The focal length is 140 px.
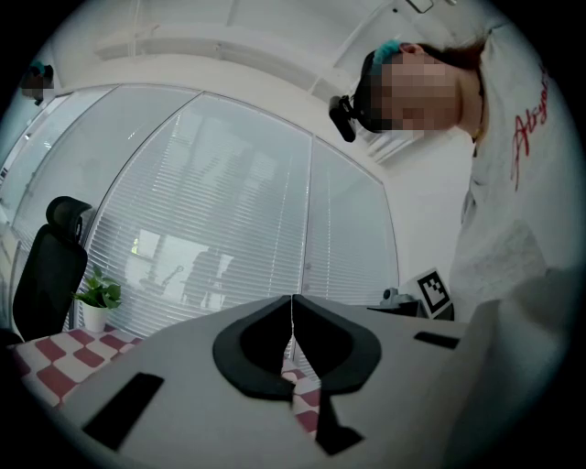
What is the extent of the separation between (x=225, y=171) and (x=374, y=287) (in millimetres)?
1310

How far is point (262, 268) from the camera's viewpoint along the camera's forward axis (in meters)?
0.639

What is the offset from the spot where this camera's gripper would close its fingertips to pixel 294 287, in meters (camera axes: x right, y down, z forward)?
(0.001, 0.233, 0.570)

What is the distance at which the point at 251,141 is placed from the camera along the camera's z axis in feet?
2.744

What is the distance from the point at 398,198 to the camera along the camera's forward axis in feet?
4.976

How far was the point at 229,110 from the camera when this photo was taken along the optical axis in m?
0.840

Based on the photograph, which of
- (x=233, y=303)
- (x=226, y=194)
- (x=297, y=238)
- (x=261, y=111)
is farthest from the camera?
(x=261, y=111)

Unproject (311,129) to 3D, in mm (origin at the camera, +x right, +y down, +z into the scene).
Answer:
(194, -1030, 1200)

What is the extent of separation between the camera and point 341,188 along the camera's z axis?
1.110 meters

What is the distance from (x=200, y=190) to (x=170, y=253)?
1.080 ft

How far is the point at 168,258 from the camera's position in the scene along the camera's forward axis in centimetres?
46.5

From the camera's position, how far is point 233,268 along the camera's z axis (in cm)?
58.3

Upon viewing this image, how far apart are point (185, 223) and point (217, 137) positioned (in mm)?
601

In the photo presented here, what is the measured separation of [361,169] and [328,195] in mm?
811

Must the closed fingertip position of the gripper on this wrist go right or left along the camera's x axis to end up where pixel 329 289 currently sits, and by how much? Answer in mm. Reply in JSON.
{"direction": "right", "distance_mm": 207}

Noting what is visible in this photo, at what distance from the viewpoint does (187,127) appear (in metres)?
0.643

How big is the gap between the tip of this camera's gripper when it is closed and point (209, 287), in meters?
0.572

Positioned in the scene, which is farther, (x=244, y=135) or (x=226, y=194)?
(x=244, y=135)

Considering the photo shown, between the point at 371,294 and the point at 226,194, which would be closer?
the point at 226,194

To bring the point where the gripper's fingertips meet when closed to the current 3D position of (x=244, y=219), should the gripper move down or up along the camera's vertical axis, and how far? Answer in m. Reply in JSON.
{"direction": "up", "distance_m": 0.115}

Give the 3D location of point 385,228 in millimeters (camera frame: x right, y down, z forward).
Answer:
(944, -32, 1257)

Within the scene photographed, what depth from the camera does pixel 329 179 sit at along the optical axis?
106.2cm

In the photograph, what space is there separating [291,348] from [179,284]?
599mm

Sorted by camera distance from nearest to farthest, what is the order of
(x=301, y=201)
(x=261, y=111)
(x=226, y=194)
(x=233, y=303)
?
(x=233, y=303)
(x=226, y=194)
(x=301, y=201)
(x=261, y=111)

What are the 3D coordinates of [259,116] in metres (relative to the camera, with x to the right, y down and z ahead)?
(-0.280, -0.979, 0.958)

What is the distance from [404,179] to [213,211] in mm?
2182

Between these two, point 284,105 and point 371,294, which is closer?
point 371,294
